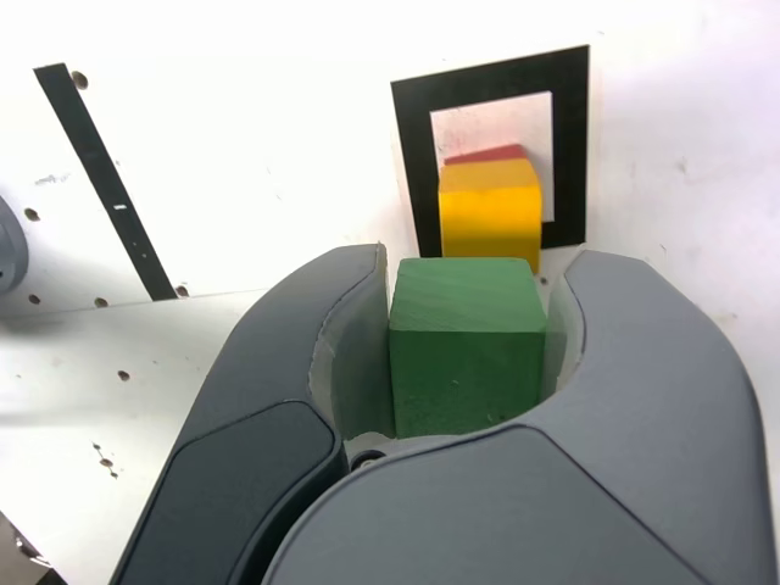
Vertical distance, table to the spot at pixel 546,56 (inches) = 0.0
